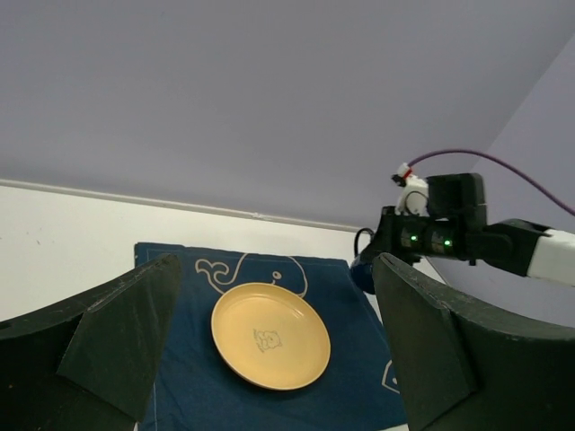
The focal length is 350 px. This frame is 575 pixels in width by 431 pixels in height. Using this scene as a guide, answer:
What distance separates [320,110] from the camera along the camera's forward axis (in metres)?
0.737

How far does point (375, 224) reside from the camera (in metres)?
1.017

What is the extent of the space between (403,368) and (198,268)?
0.560 meters

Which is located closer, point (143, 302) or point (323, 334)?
point (143, 302)

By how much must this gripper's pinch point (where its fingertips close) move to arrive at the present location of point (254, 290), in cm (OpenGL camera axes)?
(-5.7, -10.7, -47.3)

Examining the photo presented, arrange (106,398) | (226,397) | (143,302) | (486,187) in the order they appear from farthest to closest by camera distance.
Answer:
(486,187)
(226,397)
(143,302)
(106,398)

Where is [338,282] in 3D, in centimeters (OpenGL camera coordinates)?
(10.4, -13.3, -75.9)

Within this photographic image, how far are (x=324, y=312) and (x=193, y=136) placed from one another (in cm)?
42.9

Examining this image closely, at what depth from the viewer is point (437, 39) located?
0.710 metres

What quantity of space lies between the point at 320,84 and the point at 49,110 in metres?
0.489

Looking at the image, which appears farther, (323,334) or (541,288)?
(541,288)

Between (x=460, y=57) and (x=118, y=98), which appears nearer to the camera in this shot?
(x=118, y=98)

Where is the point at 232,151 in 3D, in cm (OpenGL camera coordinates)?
(-12.2, 14.6, -74.0)

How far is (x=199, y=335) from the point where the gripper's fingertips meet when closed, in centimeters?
42.6

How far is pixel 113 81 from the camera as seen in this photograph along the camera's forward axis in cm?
59.1

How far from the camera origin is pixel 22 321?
0.080 metres

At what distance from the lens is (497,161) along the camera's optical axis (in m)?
0.887

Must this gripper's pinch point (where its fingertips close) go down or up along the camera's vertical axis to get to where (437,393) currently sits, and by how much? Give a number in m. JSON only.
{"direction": "down", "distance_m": 0.028}

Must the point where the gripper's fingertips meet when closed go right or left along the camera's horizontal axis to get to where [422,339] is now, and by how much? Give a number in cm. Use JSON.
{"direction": "right", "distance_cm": 4.3}

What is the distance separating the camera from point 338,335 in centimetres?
63.6

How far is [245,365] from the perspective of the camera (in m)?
0.509

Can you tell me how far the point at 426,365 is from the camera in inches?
3.72

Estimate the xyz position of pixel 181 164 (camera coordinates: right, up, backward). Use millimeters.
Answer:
(-224, 116, -726)

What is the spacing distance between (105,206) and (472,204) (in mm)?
628

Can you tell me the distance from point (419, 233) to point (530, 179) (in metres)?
0.518

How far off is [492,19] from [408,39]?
0.193 metres

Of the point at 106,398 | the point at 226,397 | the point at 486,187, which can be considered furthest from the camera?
the point at 486,187
